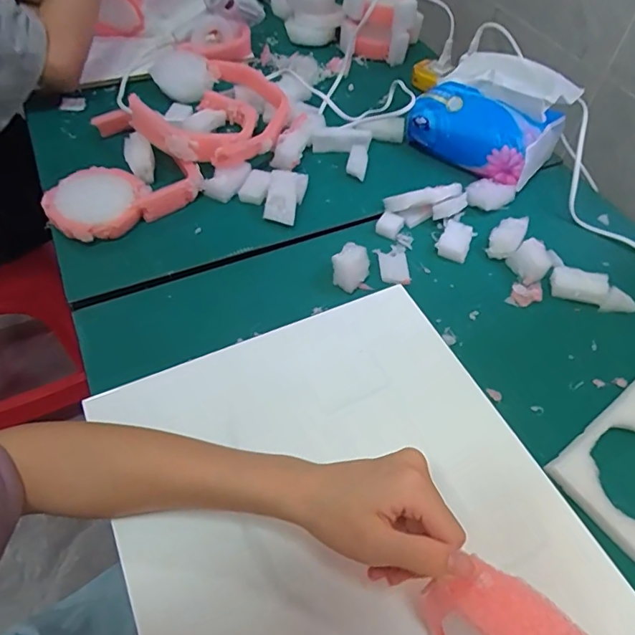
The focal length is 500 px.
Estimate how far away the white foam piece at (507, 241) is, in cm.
52.6
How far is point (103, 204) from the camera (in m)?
0.507
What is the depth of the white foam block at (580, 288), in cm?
49.1
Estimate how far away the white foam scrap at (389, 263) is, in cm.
50.6
